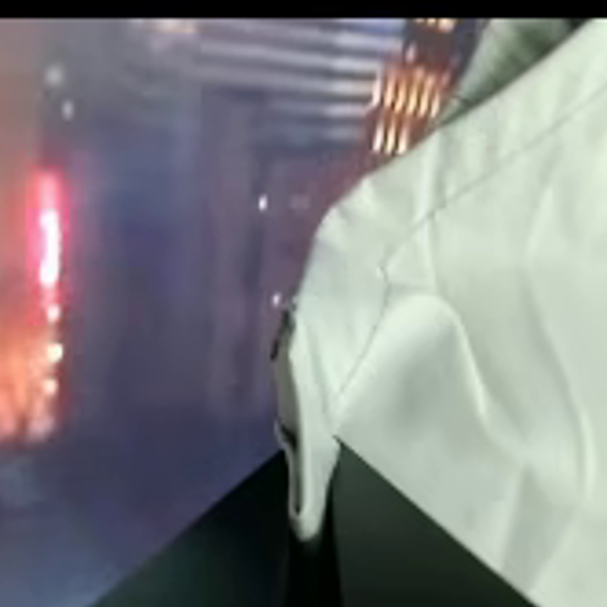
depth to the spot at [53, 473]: 7 inches
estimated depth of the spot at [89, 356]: 7 inches
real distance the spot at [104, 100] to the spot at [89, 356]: 2 inches
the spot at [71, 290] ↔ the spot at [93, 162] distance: 1 inch
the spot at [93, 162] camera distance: 6 inches
